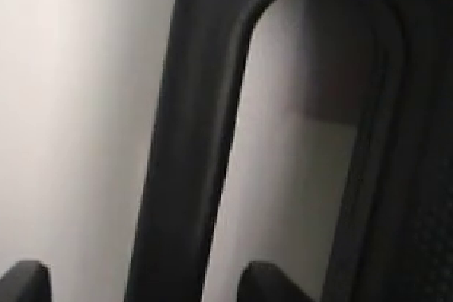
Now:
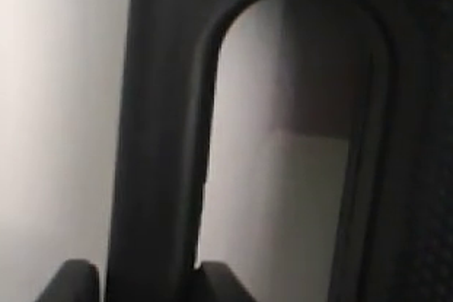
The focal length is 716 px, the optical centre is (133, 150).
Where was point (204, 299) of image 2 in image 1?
on the gripper
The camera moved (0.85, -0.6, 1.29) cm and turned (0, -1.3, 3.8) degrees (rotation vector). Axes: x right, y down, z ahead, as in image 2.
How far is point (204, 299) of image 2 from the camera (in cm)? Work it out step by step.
Match in image 1: it moves with the camera, so can't triangulate
Depth by eye ≈ 10.3 cm
